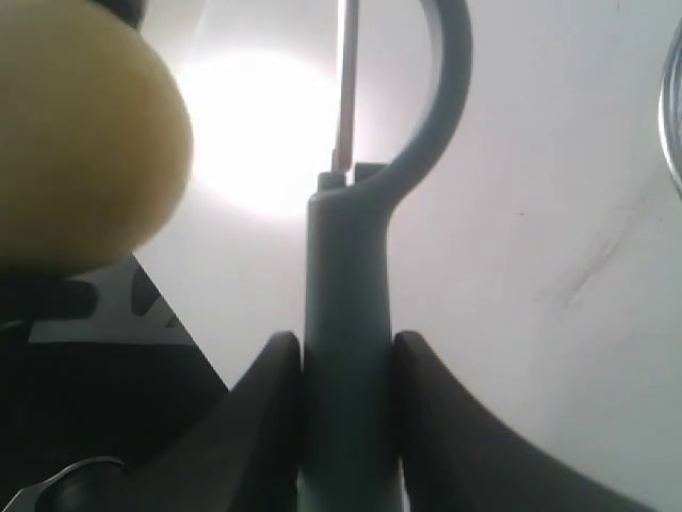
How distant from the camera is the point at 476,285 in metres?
0.340

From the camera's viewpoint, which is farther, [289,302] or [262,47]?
[262,47]

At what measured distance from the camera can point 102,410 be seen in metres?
0.925

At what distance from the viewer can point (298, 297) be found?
1.594ft

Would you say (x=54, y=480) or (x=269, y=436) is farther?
(x=54, y=480)

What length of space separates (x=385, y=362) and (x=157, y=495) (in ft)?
0.186

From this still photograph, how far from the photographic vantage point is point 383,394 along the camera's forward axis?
0.108m

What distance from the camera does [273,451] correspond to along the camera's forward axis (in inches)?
3.54

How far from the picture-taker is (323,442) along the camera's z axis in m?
0.106

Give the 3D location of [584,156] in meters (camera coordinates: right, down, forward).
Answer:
(0.142, -0.045, 0.307)

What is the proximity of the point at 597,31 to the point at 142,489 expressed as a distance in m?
0.349

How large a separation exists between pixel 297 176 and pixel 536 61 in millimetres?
263

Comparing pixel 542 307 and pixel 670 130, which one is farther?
pixel 542 307

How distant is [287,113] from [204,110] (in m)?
0.245

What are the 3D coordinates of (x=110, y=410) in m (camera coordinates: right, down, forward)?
(-0.399, 0.305, 0.922)

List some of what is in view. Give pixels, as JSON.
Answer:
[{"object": "lemon", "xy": [85, 140]}]

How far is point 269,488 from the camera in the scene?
86 millimetres

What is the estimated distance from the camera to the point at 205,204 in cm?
70.2
